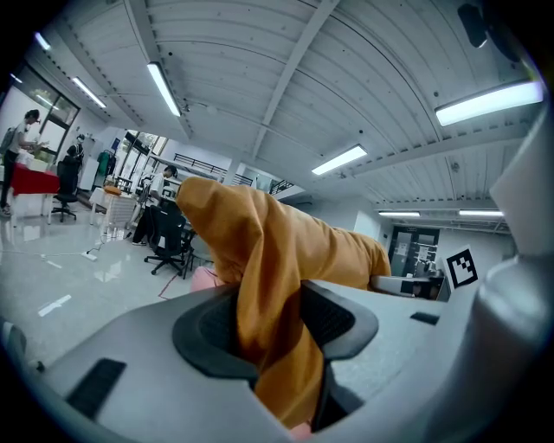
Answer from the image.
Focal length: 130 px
The spot at pixel <307, 198> has a depth from the camera of 553 centimeters.
In this image, the depth of the spot at pixel <205, 257> is roughly 175 centimeters.
The camera's distance to the spot at pixel <335, 202> comes out to 450 centimeters.
The distance between the lens and the spot at pixel <174, 192> is 255 centimeters.
Of the pair the spot at pixel <369, 170> and the spot at pixel <351, 203>, the one farther out is the spot at pixel <351, 203>.
The spot at pixel <205, 257> and the spot at pixel <335, 202> are 438 centimeters apart.
In camera coordinates, the spot at pixel <363, 220> has a depth of 366 centimeters.
